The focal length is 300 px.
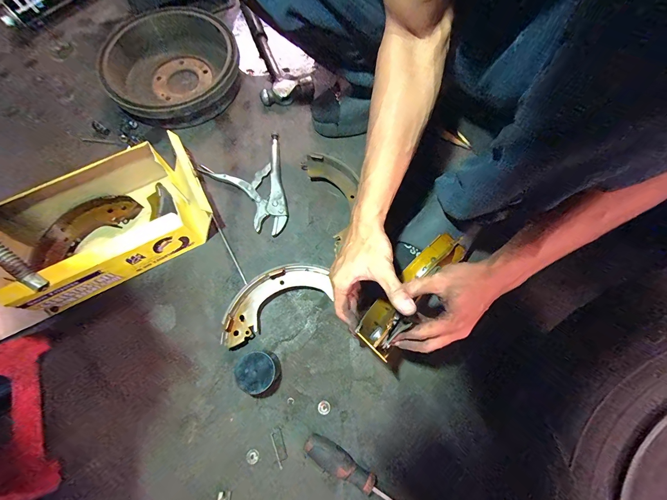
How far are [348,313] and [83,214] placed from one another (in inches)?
20.82

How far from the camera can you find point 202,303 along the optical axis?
54.4cm

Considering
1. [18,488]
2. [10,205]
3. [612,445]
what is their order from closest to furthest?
[612,445], [18,488], [10,205]

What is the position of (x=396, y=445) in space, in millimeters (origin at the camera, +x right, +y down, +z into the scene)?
(97, 301, 455)

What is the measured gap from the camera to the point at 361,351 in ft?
1.673

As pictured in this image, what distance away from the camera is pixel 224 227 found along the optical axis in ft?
1.951

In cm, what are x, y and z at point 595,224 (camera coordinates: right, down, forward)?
(29.6, -2.9, 33.6)

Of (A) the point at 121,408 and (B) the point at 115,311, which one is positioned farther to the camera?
(B) the point at 115,311

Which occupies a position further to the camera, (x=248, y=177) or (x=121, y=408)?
(x=248, y=177)

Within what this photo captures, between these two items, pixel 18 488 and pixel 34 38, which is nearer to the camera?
pixel 18 488

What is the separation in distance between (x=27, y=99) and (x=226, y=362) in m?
0.777

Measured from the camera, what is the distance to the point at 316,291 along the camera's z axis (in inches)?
21.44

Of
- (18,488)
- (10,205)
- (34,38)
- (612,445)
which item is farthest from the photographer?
(34,38)

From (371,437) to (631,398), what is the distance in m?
0.325

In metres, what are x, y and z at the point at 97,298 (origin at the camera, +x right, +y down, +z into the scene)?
(-0.433, 0.089, 0.543)

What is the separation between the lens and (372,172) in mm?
382

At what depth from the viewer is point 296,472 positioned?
1.485ft

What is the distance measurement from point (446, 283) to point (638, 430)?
22.8cm

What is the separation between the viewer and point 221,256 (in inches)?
22.66

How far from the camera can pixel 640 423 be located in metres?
0.298

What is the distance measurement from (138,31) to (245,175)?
1.667ft

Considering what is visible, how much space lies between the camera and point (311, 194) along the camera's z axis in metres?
0.611

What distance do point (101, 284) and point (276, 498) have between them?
0.452 meters
